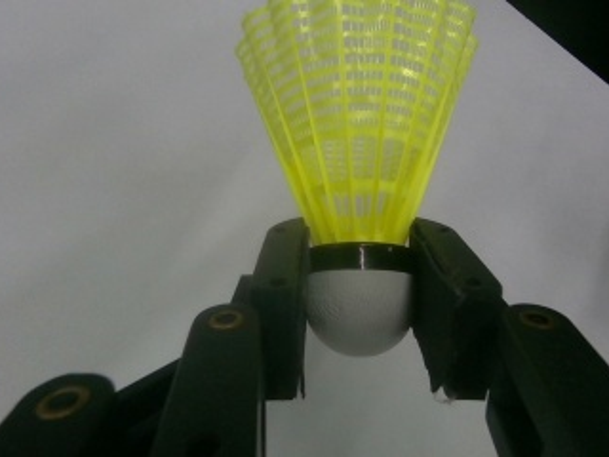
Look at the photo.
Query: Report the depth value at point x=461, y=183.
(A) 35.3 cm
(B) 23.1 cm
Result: B
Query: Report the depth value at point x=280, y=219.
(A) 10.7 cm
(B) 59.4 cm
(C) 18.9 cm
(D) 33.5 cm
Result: C
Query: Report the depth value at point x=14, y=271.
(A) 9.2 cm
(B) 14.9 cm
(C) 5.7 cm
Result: B
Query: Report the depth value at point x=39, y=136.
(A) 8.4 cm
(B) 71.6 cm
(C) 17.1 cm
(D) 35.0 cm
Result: C
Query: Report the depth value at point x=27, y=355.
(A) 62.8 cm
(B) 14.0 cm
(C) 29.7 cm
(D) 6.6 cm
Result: B
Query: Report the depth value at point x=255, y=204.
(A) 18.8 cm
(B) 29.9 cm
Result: A
